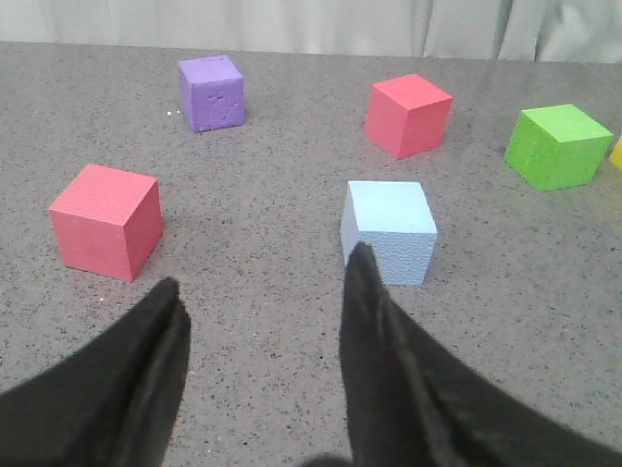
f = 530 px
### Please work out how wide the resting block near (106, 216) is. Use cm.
9.4

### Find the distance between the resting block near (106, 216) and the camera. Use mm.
392

